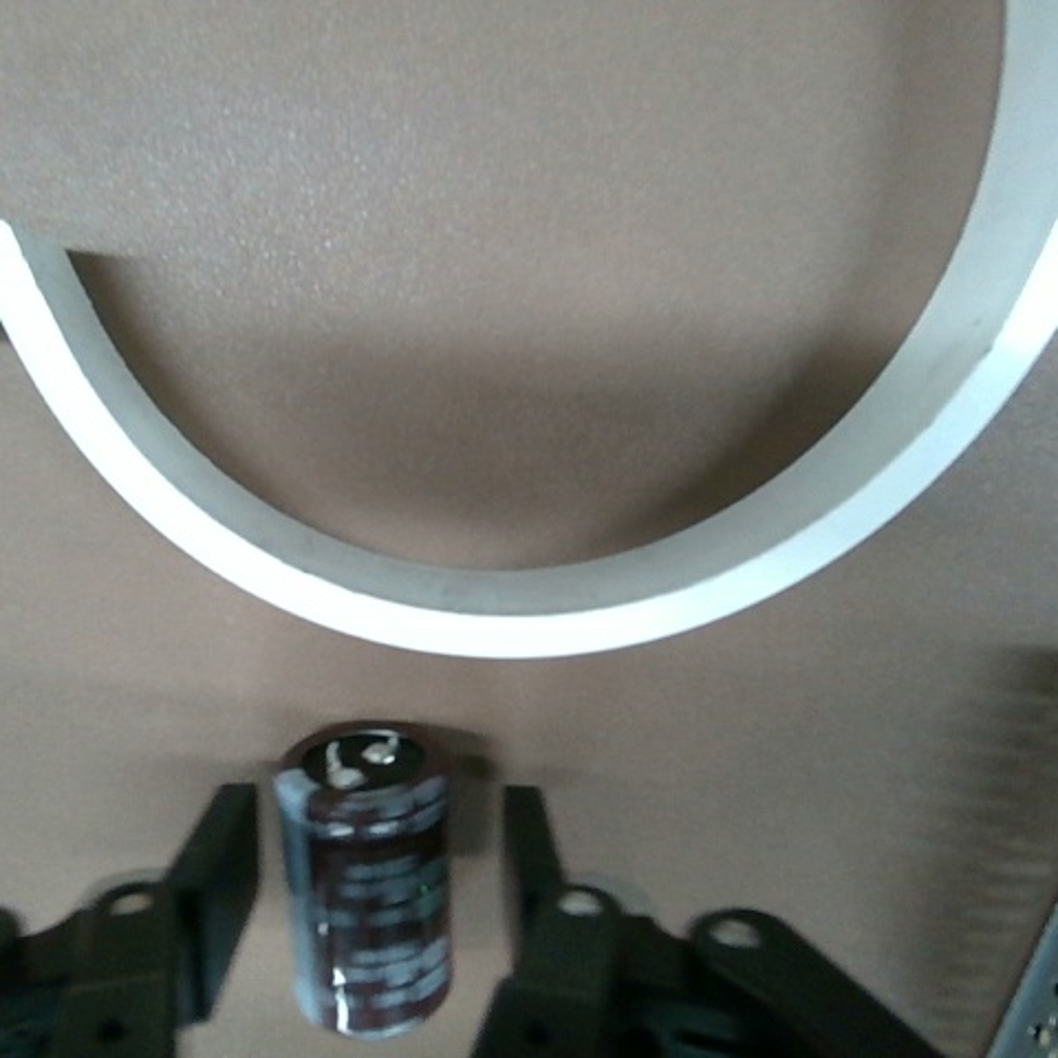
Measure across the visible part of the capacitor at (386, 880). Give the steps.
Actual size ~ 2.6 cm
Endpoints: (288, 882), (447, 880)
Size in pixels = sqrt((447 - 288)**2 + (882 - 880)**2) = 159 px
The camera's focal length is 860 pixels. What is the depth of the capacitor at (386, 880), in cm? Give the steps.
Depth = focal length * actual size / size in pixels = 860 * 2.6 / 159 = 14.1 cm
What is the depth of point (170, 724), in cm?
16.2
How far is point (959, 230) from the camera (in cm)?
13.4
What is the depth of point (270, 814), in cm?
16.6
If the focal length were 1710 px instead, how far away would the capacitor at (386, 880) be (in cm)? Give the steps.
Depth = focal length * actual size / size in pixels = 1710 * 2.6 / 159 = 28.0 cm
